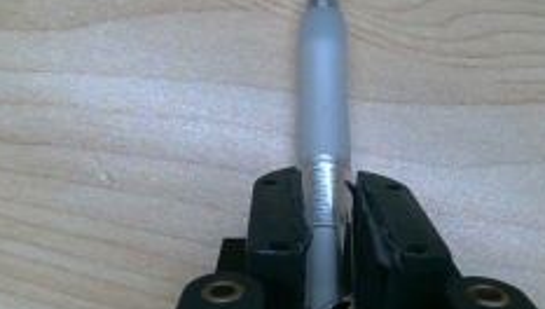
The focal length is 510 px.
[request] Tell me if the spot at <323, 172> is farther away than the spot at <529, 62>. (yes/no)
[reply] No
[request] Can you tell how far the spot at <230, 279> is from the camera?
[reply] Roughly 7.2 centimetres
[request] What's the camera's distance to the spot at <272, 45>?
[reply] Roughly 13.1 centimetres
